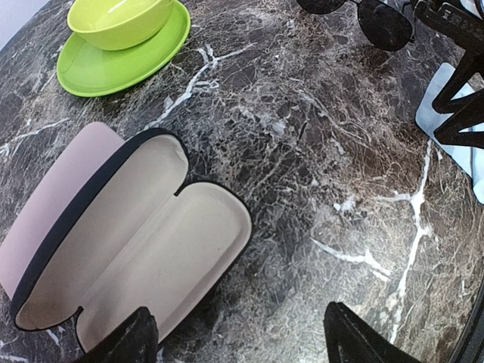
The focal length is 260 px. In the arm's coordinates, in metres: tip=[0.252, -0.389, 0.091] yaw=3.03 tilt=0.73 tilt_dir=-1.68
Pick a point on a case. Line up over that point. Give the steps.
Case: at (141, 238)
Spot straight below the gripper: (241, 296)
Error right in the picture: about -0.064 m
Error up in the picture: about 0.038 m
Picture right, in the arm's axes = (cos(yaw), sin(yaw)) = (cos(3.03), sin(3.03)) = (-0.994, 0.111)
Picture up, in the arm's axes = (-sin(yaw), cos(yaw)) = (-0.111, -0.994)
Move = error right * picture right + error up * picture up = -0.064 * (-0.994, 0.111) + 0.038 * (-0.111, -0.994) = (0.059, -0.045) m
Goal = tip + move = (0.252, -0.389) + (0.059, -0.045) = (0.311, -0.434) m
Distance to move = sqrt(0.059^2 + (-0.045)^2) = 0.074 m
Lined up before the move (within 0.02 m)? 0.074 >= 0.02, so no
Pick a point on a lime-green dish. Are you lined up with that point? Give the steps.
Lime-green dish: at (89, 71)
Spot straight below the gripper: (241, 296)
Error right in the picture: about -0.149 m
Error up in the picture: about 0.201 m
Picture right, in the arm's axes = (cos(yaw), sin(yaw)) = (cos(3.03), sin(3.03)) = (-0.994, 0.111)
Picture up, in the arm's axes = (-sin(yaw), cos(yaw)) = (-0.111, -0.994)
Move = error right * picture right + error up * picture up = -0.149 * (-0.994, 0.111) + 0.201 * (-0.111, -0.994) = (0.126, -0.216) m
Goal = tip + move = (0.252, -0.389) + (0.126, -0.216) = (0.378, -0.605) m
Distance to move = sqrt(0.126^2 + (-0.216)^2) = 0.250 m
Lined up (within 0.02 m)? 0.250 >= 0.02, so no
